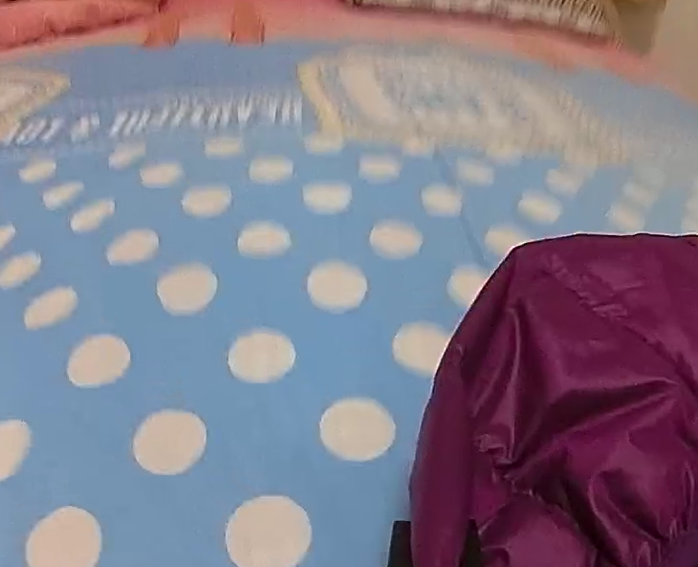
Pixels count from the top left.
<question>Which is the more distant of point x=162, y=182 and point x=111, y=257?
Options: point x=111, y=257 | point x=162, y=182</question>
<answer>point x=162, y=182</answer>
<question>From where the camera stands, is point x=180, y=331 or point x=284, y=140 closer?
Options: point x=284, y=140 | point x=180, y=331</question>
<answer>point x=180, y=331</answer>
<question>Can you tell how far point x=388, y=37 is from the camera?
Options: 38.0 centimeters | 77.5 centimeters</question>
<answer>77.5 centimeters</answer>
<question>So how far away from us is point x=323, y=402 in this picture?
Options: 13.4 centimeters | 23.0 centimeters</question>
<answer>23.0 centimeters</answer>
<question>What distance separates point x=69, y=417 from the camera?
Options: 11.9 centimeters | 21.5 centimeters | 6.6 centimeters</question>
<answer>21.5 centimeters</answer>
